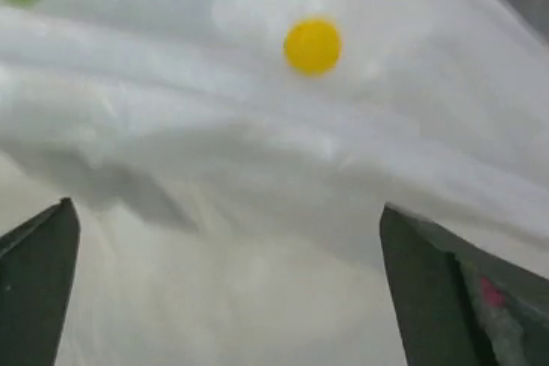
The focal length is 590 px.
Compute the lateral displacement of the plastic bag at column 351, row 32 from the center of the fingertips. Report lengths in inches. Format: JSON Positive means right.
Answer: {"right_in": 2.1}
